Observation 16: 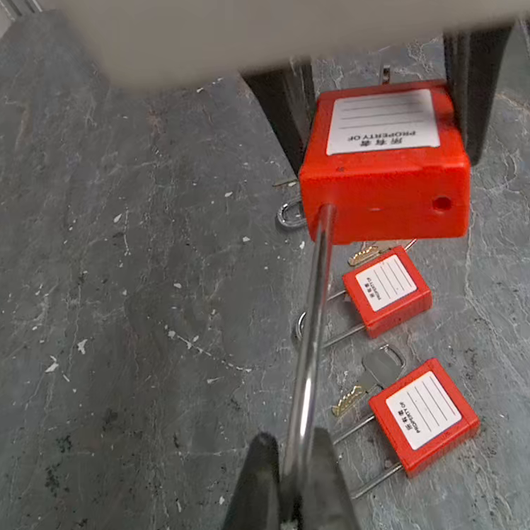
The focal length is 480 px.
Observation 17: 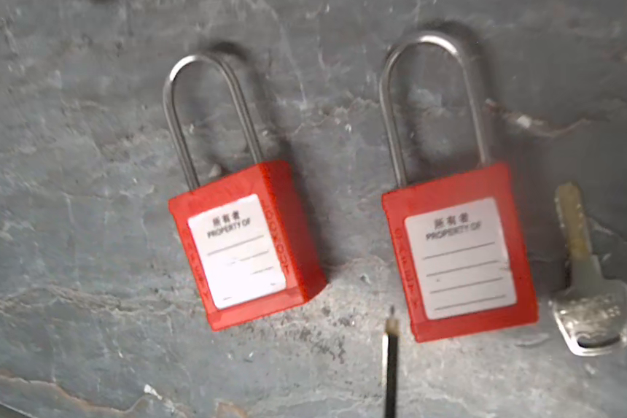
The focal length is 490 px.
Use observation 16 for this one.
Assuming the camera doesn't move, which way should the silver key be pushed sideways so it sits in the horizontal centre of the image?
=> left
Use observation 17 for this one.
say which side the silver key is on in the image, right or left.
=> right
